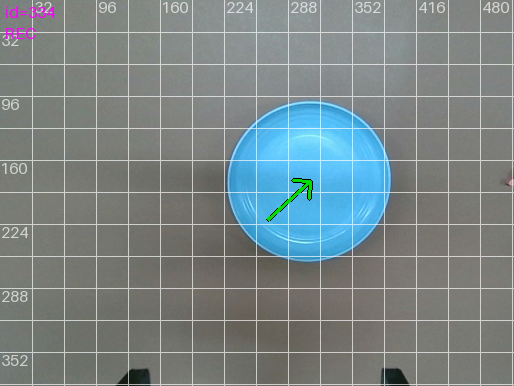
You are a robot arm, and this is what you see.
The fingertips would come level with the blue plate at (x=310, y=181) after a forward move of 0.336 m.
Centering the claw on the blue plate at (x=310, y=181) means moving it 0.034 m right and 0.092 m up.
